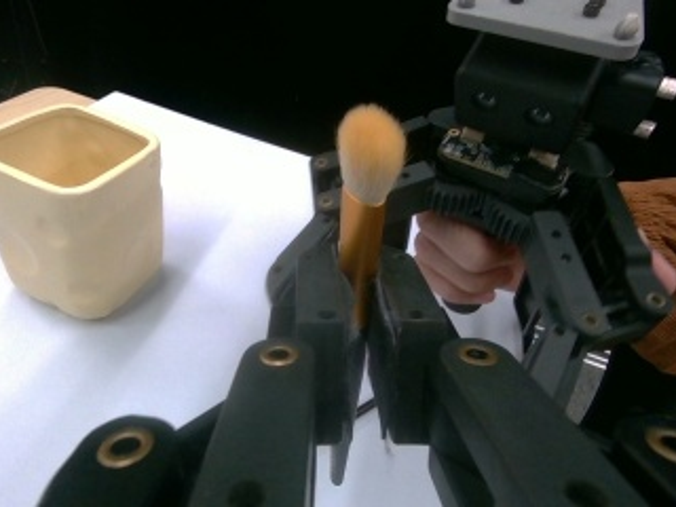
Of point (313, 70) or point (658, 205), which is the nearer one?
point (658, 205)

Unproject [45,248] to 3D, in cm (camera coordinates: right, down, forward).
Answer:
(-16.5, -0.3, 24.6)

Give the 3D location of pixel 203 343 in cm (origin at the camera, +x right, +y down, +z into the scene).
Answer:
(-9.2, 6.1, 30.7)

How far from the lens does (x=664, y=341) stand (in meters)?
0.279

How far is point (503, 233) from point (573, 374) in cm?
6.4

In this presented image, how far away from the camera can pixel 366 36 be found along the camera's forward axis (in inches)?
33.01

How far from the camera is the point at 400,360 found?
7.2 cm

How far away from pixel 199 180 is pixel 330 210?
0.977 feet

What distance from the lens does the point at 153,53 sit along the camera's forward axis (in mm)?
1066

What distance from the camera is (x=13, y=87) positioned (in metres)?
1.221

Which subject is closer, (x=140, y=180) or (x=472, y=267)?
(x=472, y=267)

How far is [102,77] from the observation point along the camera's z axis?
1198mm

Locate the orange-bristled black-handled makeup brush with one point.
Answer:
[364,191]

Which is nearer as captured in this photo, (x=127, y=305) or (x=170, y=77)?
(x=127, y=305)

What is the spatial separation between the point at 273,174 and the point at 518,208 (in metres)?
0.336

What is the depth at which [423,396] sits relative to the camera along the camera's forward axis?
7.4 cm

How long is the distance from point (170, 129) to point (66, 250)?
0.954ft

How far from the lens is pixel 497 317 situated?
39.7 centimetres

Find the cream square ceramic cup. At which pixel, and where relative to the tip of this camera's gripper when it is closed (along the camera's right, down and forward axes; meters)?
(64, 212), offset (-0.147, -0.028, 0.118)
